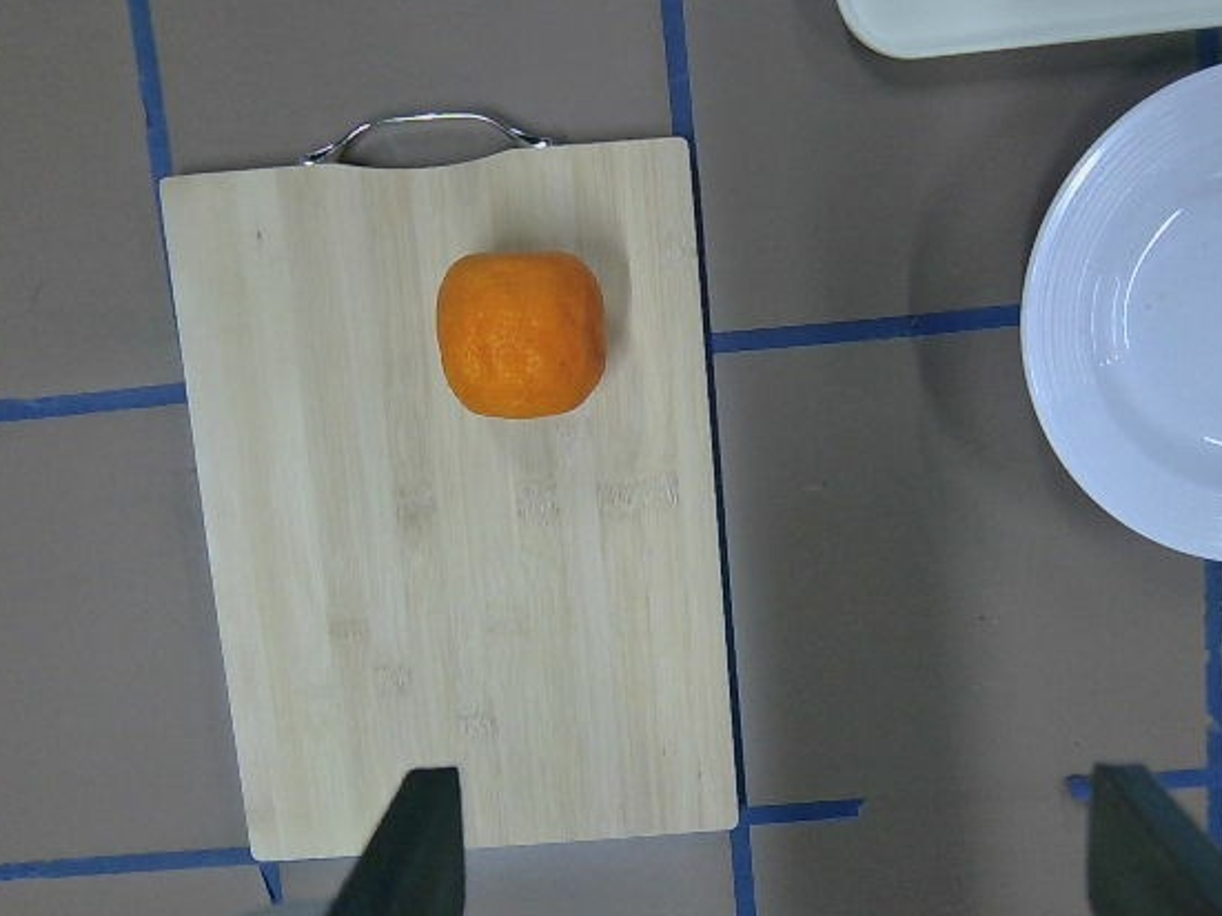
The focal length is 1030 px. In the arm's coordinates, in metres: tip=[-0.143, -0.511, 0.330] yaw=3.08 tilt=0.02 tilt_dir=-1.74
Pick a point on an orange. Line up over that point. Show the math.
Orange: pixel (520, 320)
Going straight down, the gripper lands at: (717, 484)
Error right in the image ≈ -0.078 m
Error up in the image ≈ 0.077 m
Image right, in the arm's axes = (cos(yaw), sin(yaw)) = (cos(3.08), sin(3.08)) = (-0.998, 0.062)
Image up, in the arm's axes = (-sin(yaw), cos(yaw)) = (-0.062, -0.998)
Move = error right * image right + error up * image up = -0.078 * (-0.998, 0.062) + 0.077 * (-0.062, -0.998) = (0.073, -0.082) m
New position = tip + move = (-0.143, -0.511) + (0.073, -0.082) = (-0.070, -0.593) m
Length of the move = sqrt(0.073^2 + (-0.082)^2) = 0.110 m
Lined up before moving (within 0.02 m)? 0.110 >= 0.02, so no
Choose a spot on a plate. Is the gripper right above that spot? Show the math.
Plate: pixel (1205, 307)
Going straight down, the gripper lands at: (717, 484)
Error right in the image ≈ 0.228 m
Error up in the image ≈ 0.078 m
Image right, in the arm's axes = (cos(yaw), sin(yaw)) = (cos(3.08), sin(3.08)) = (-0.998, 0.062)
Image up, in the arm's axes = (-sin(yaw), cos(yaw)) = (-0.062, -0.998)
Move = error right * image right + error up * image up = 0.228 * (-0.998, 0.062) + 0.078 * (-0.062, -0.998) = (-0.232, -0.064) m
New position = tip + move = (-0.143, -0.511) + (-0.232, -0.064) = (-0.375, -0.575) m
Length of the move = sqrt((-0.232)^2 + (-0.064)^2) = 0.241 m
Lined up (within 0.02 m)? 0.241 >= 0.02, so no
